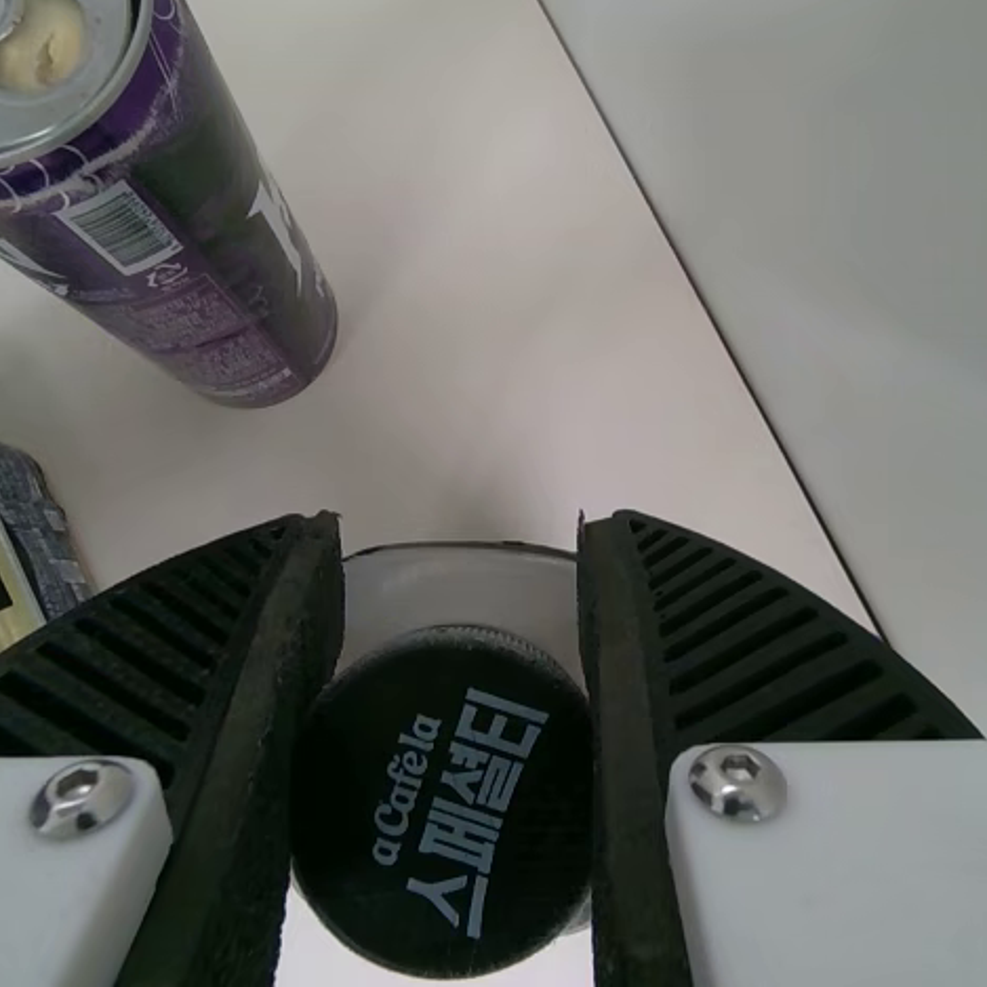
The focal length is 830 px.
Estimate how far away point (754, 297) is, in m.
0.256
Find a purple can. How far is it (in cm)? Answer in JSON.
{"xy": [118, 186], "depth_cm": 13.5}
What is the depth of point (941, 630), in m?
0.244
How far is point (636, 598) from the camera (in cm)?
9.7
